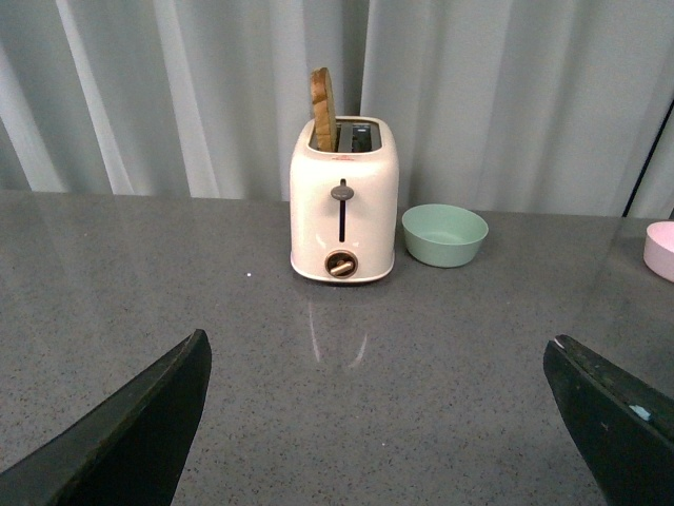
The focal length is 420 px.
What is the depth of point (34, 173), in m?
0.775
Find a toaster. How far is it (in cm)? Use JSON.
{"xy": [344, 189], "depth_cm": 44.5}
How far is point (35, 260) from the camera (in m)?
0.594
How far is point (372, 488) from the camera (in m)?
0.316
